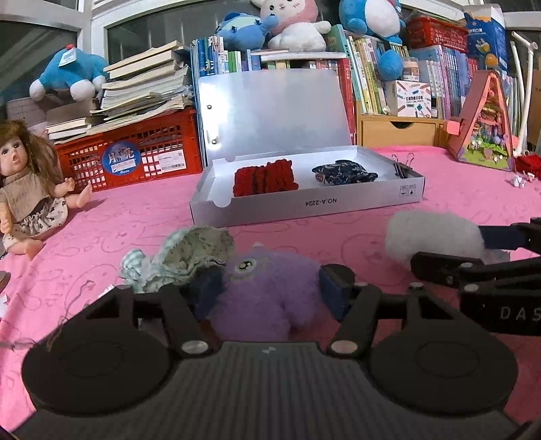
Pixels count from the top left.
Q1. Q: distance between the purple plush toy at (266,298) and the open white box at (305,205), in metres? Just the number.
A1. 0.175

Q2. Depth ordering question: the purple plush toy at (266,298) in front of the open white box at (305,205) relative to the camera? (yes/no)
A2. Yes.

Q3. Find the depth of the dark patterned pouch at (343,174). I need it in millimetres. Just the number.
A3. 343

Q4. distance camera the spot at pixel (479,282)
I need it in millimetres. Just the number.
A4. 85

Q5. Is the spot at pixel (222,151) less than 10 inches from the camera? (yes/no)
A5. No.

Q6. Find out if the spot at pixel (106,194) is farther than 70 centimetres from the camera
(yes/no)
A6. No.

